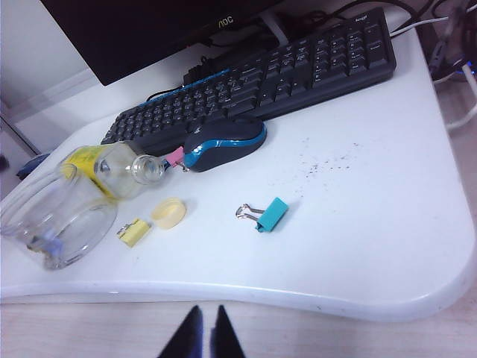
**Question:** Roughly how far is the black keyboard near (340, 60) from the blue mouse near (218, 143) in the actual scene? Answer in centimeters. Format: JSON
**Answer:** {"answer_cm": 16.0}

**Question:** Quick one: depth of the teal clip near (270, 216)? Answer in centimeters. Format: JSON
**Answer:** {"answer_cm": 24.6}

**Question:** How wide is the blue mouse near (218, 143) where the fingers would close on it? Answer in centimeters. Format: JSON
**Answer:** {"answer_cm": 4.5}

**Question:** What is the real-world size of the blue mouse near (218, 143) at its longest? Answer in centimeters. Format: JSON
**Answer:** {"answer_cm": 9.0}

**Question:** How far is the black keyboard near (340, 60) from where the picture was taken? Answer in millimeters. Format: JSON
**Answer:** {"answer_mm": 364}

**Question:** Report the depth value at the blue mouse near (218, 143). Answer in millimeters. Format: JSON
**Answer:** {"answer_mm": 344}

